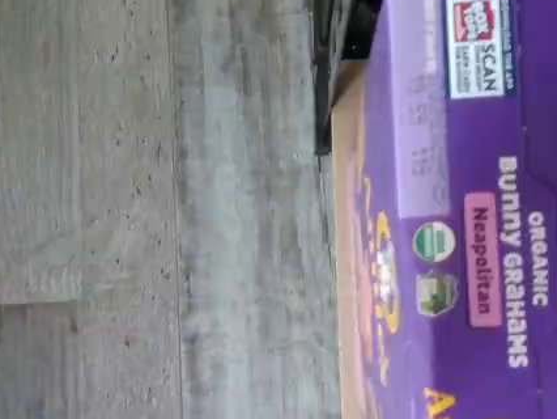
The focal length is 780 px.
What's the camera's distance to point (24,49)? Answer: Looks like 48.4 cm.
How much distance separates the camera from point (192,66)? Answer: 48.3 cm from the camera.
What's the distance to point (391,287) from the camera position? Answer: 21.2 cm, roughly.
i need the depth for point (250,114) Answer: The camera is 47.9 cm from point (250,114).
